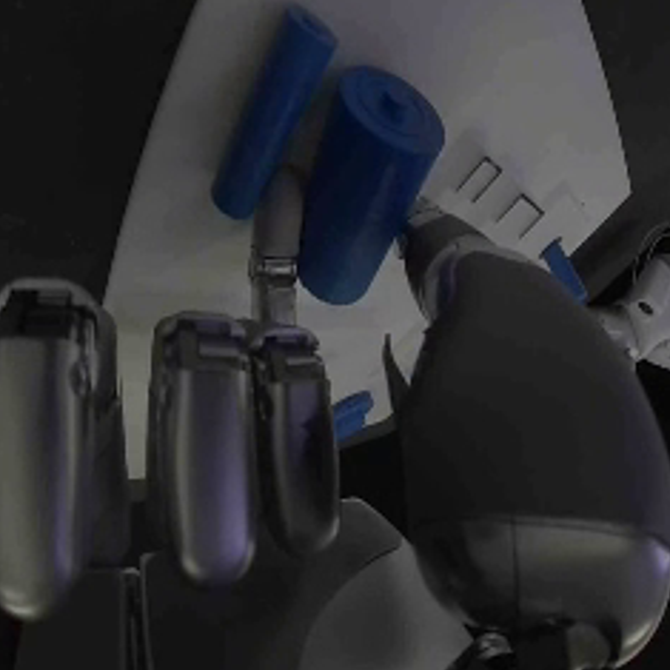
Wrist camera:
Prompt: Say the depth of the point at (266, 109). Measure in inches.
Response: 3.6 inches.

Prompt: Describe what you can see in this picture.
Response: Grey robotic fingers reach over a white surface that holds a thick blue cylinder, a thinner blue cylinder beside it and a few smaller blue pieces, with dark areas around the edges.

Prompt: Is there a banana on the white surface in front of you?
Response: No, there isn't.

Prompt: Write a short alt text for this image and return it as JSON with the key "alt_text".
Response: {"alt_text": "Robot hand with metallic fingers near blue cylinders on a white tabletop"}

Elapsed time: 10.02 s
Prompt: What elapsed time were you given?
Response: 10.02 s

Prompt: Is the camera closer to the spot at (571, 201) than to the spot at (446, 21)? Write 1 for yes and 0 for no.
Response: 0

